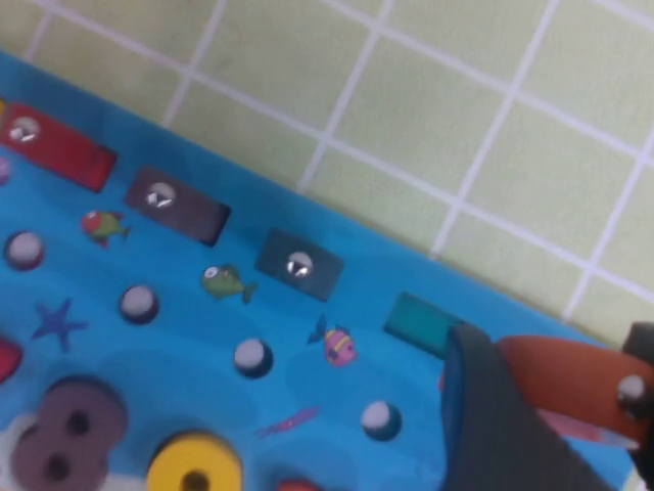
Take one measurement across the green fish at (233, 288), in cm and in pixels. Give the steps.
True size ≈ 1.7 cm
Opposite edges: (208, 268), (249, 301)
Size in pixels = √((249 − 208)² + (301 − 268)²) = 53 px
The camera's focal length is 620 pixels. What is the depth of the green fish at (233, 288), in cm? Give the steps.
Depth = focal length × true size / size in pixels = 620 × 1.7 / 53 = 19.9 cm
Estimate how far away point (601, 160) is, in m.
0.20
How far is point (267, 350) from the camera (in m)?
0.20
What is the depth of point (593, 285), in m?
0.20
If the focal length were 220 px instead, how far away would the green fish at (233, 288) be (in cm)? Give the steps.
Depth = focal length × true size / size in pixels = 220 × 1.7 / 53 = 7.1 cm
